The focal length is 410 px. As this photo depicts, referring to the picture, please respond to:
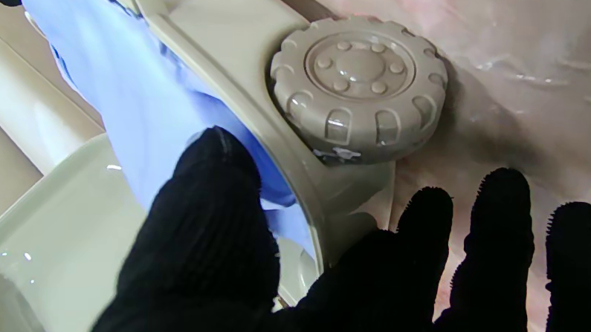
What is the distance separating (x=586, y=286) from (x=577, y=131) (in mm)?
45

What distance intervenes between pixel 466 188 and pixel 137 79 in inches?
5.37

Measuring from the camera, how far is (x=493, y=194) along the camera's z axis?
0.390 ft

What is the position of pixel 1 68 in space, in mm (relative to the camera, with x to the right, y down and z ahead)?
(-377, -126, 551)

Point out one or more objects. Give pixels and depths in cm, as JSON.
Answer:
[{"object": "wheel", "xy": [359, 85], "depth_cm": 11.1}, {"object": "shirt", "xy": [126, 74], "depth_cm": 15.7}]

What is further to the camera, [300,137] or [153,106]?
[153,106]

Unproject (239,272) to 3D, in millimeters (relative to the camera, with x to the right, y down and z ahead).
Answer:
(-9, 18, 68)

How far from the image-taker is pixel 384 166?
4.68 inches

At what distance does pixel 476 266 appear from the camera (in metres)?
0.109

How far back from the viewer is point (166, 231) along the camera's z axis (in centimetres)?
7.2

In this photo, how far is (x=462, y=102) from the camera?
5.53 inches

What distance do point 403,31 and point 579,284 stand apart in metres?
0.089

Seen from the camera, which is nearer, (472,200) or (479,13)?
(479,13)

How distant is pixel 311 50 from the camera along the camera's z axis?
0.117 metres

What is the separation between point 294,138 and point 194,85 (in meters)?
0.037

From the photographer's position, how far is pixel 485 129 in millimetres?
139

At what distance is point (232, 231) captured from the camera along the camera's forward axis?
0.233 feet

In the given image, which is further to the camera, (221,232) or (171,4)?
(171,4)
